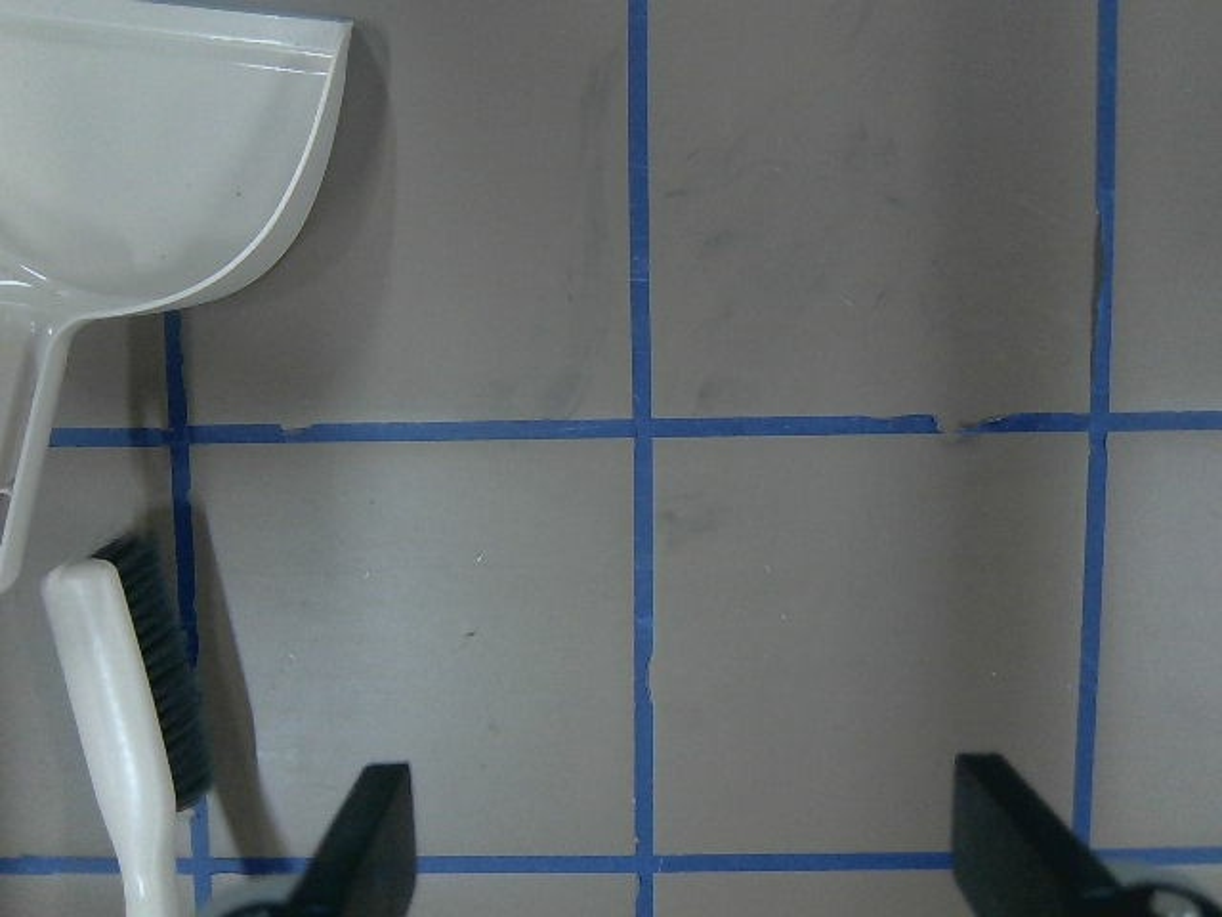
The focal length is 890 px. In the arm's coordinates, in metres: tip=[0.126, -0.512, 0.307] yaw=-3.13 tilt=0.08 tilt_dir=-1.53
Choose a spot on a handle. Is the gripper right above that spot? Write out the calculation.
Handle: at (83, 593)
Spot straight below the gripper: (645, 557)
Gap right in the image: about -0.264 m
Gap up in the image: about -0.002 m
Image right, in the arm's axes = (cos(yaw), sin(yaw)) = (cos(-3.13), sin(-3.13)) = (-1.000, -0.012)
Image up, in the arm's axes = (-sin(yaw), cos(yaw)) = (0.012, -1.000)
Move = gap right * image right + gap up * image up = -0.264 * (-1.000, -0.012) + (-0.002) * (0.012, -1.000) = (0.264, 0.005) m
New position = tip + move = (0.126, -0.512) + (0.264, 0.005) = (0.390, -0.507) m
Length of the move = sqrt(0.264^2 + 0.005^2) = 0.264 m
Lined up (within 0.02 m)? 0.264 >= 0.02, so no
